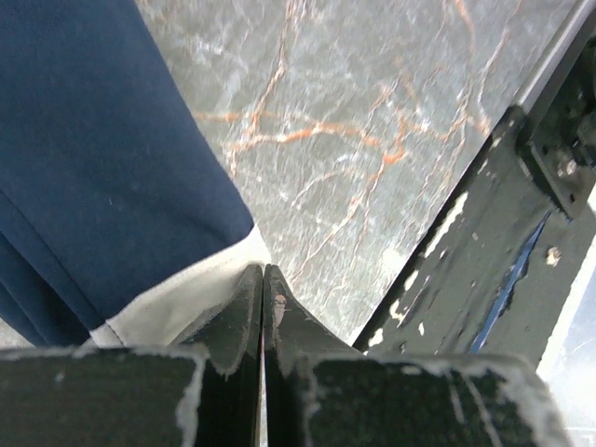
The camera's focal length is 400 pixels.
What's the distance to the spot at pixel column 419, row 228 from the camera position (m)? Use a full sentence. The spot at pixel column 419, row 228 appears at a camera distance of 0.204 m.
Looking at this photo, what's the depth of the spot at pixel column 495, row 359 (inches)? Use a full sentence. In this image, the depth of the spot at pixel column 495, row 359 is roughly 1.4 in.
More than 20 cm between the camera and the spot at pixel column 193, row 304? nope
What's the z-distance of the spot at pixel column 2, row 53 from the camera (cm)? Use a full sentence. Seen from the camera, the spot at pixel column 2, row 53 lies at a depth of 10.6 cm.
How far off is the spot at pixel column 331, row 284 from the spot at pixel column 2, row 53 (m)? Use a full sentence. The vector from the spot at pixel column 2, row 53 to the spot at pixel column 331, row 284 has a length of 0.139 m.
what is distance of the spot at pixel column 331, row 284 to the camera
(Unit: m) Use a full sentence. Relative to the camera, the spot at pixel column 331, row 284 sits at a depth of 0.174 m.
